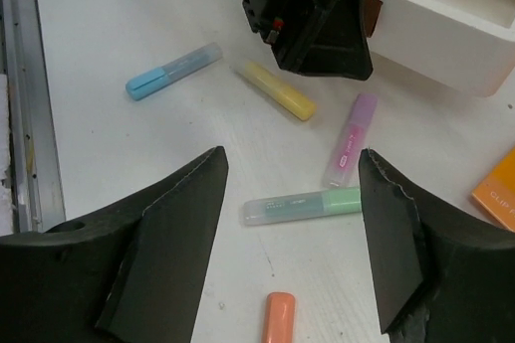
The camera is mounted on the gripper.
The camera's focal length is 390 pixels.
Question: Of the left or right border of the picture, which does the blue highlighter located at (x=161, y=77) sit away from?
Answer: right

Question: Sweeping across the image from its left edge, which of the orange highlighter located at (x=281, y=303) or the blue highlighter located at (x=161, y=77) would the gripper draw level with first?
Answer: the blue highlighter

